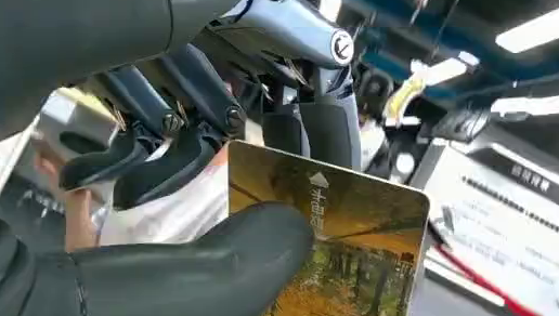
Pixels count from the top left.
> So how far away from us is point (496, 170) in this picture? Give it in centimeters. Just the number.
354.4
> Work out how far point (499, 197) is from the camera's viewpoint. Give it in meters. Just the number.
3.530
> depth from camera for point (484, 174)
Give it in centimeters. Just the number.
354.8
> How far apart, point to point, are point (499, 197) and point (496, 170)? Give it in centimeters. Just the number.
20.8
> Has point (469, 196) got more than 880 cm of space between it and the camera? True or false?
false
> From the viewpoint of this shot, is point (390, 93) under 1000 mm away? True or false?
false
